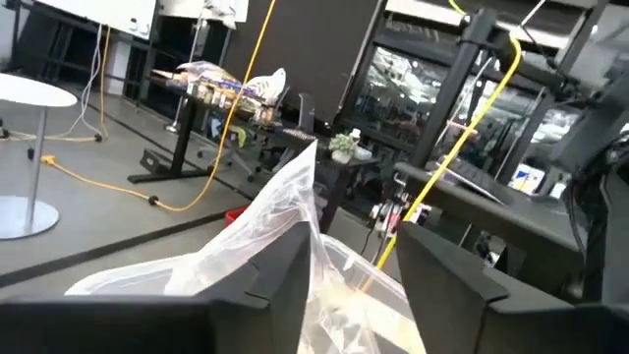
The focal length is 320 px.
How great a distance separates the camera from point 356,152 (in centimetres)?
177.5

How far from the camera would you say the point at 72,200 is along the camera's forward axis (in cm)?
190.9

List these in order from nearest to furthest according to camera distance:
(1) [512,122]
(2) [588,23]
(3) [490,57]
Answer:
(3) [490,57], (2) [588,23], (1) [512,122]

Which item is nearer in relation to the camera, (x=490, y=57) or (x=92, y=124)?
(x=490, y=57)

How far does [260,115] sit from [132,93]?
3420 millimetres

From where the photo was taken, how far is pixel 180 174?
2789mm

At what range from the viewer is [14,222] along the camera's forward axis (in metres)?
1.533

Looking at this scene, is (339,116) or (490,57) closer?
(490,57)

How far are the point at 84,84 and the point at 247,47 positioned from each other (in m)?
2.081

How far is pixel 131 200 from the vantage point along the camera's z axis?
2.163 m

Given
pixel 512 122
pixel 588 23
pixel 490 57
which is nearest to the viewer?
pixel 490 57

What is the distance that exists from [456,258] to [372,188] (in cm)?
344.9

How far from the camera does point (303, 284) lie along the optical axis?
3.39 inches

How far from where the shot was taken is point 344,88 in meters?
3.117

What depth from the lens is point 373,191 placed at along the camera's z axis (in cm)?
346.6

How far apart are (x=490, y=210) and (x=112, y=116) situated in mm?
4128

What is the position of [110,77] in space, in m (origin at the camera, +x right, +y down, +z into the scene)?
(-2.703, -1.343, 4.112)

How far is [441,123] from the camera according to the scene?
0.811 m

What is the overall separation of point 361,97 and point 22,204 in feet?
8.926

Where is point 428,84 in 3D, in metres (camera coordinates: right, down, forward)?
(1.050, -0.903, 2.982)

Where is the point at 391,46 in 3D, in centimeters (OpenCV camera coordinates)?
(70.2, -126.1, 299.6)

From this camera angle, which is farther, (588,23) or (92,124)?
(92,124)

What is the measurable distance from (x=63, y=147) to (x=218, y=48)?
185.4cm
